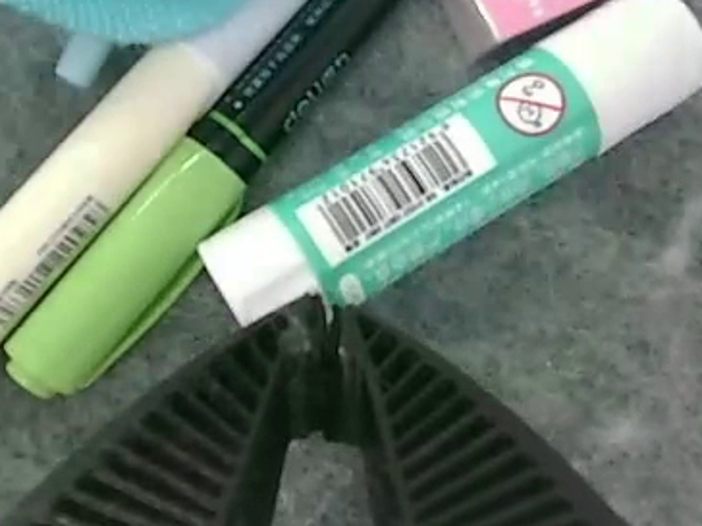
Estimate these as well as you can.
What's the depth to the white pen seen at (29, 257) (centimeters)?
The range from the camera to the white pen seen at (29, 257) is 12.4 centimeters.
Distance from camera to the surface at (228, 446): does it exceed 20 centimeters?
No
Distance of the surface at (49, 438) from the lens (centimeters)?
Looking through the camera, the surface at (49, 438) is about 13.3 centimeters away.
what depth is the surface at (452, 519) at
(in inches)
The surface at (452, 519) appears at a camera distance of 3.6 inches.
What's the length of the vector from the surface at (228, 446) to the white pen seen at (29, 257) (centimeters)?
The surface at (228, 446) and the white pen seen at (29, 257) sit about 4.4 centimeters from each other.
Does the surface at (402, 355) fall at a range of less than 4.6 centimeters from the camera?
No
